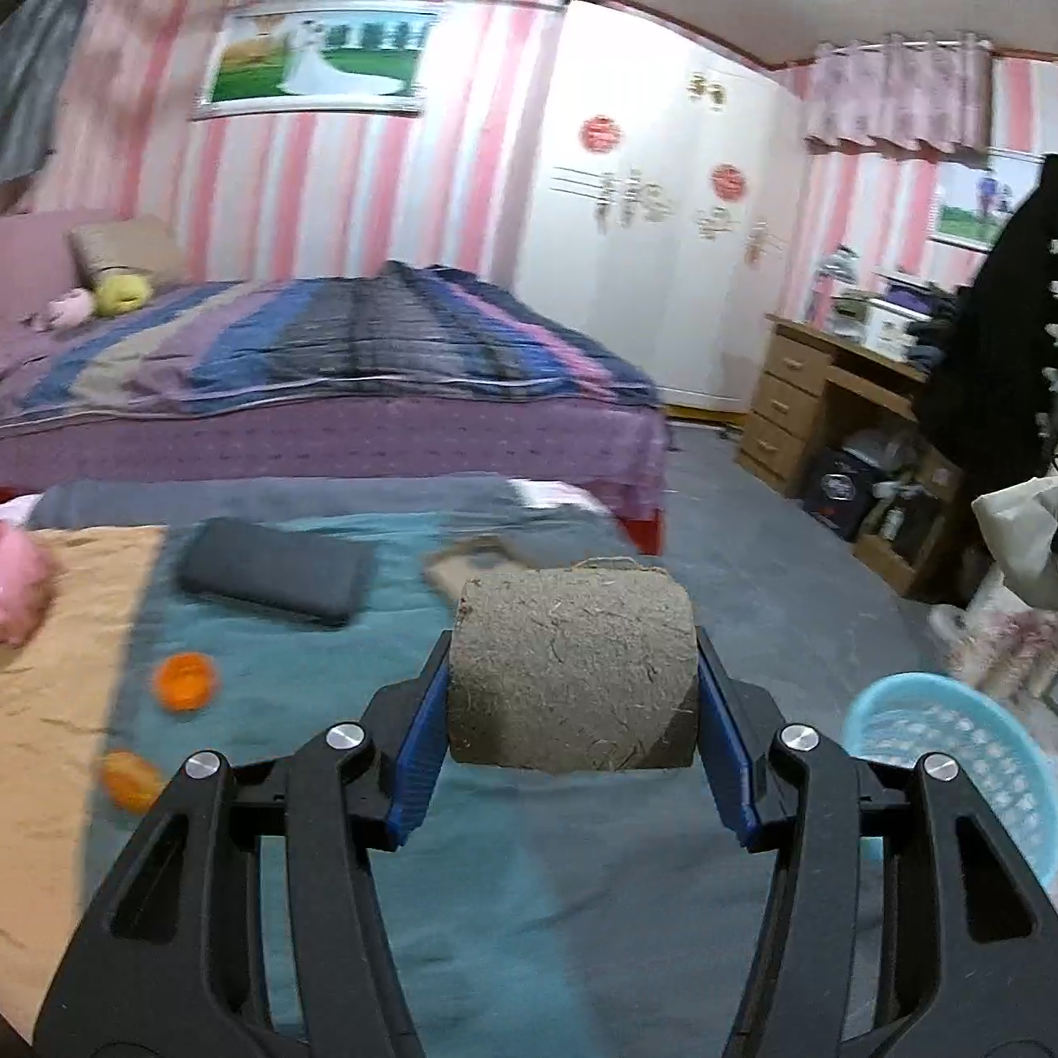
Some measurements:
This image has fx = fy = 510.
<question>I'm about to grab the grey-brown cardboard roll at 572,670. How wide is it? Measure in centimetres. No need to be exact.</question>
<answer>Approximately 5 cm.</answer>
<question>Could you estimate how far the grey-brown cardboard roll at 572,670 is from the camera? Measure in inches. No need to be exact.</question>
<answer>Approximately 4 in.</answer>
